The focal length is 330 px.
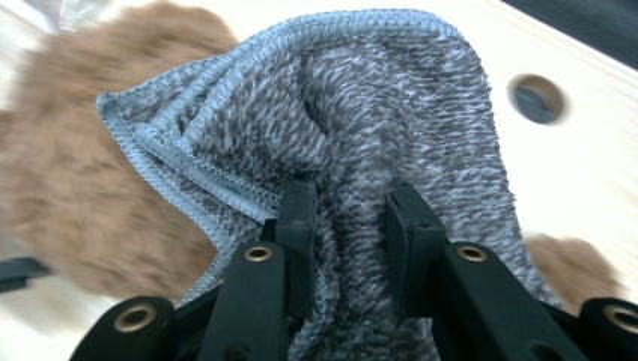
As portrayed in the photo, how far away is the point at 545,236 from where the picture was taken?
23.6cm

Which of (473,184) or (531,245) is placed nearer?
(473,184)

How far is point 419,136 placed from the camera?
0.383 ft

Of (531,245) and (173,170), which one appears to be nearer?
(173,170)

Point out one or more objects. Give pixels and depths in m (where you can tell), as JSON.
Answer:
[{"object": "blurred brown fur", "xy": [68, 172]}, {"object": "grey cloth", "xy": [354, 151], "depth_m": 0.104}]

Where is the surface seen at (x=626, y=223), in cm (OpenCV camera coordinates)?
(23.1, 3.2, 24.3)

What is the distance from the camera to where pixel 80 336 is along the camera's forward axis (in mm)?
196

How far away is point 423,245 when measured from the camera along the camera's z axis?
7.5 centimetres

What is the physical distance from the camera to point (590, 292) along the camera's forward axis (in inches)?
8.80

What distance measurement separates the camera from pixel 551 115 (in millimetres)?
274

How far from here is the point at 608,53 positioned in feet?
1.00

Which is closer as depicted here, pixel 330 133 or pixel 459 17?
pixel 330 133

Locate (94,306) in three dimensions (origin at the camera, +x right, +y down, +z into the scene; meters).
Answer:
(-0.140, 0.078, 0.202)

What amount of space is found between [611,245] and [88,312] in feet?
1.18

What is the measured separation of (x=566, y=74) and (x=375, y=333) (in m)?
0.32

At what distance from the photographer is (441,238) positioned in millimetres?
75

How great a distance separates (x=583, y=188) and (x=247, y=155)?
0.881 feet

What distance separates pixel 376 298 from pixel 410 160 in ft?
0.16
